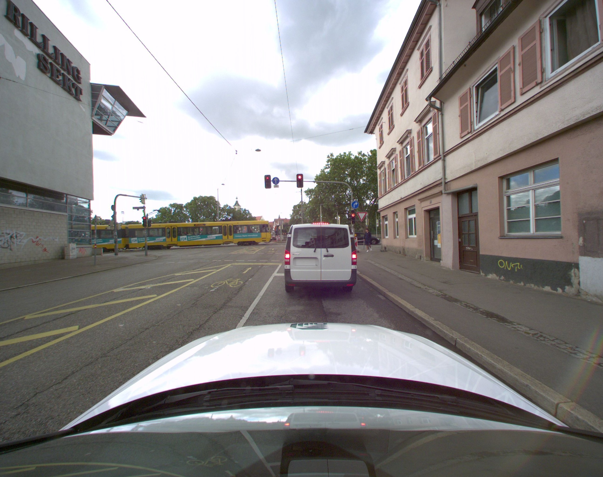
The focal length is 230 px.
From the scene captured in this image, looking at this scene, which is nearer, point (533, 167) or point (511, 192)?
point (533, 167)

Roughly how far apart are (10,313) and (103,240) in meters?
30.5

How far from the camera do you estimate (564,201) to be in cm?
513

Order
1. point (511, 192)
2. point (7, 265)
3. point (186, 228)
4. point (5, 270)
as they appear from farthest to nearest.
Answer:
1. point (186, 228)
2. point (7, 265)
3. point (5, 270)
4. point (511, 192)

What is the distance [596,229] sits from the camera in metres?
4.56

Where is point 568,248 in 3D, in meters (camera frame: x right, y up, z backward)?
(5.90, -0.25, -5.06)

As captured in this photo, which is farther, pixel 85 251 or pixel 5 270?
pixel 85 251

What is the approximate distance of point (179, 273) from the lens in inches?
369

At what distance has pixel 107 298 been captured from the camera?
5677mm

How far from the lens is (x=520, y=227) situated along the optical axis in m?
6.40

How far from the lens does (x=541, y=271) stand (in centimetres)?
564

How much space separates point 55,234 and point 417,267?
76.4ft

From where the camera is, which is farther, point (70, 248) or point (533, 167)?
point (70, 248)

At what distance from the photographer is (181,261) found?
45.6 ft

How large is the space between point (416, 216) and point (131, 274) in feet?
46.1

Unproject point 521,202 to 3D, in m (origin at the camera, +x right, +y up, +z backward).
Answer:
(6.00, 0.96, -6.28)

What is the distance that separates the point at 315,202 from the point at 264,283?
38.1 m

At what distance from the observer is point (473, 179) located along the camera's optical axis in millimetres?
7856

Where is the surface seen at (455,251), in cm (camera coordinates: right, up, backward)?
(595, -56, -899)

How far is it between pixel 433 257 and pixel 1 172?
22157mm

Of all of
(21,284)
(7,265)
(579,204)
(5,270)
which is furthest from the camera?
(7,265)

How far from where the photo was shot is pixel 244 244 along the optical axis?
31.7 m

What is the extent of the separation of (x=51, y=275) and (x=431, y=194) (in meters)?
17.7
